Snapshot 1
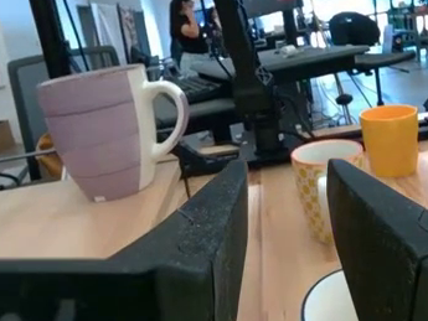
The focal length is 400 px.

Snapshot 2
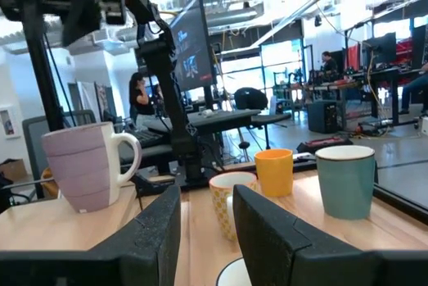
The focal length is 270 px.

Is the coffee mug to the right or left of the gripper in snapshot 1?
left

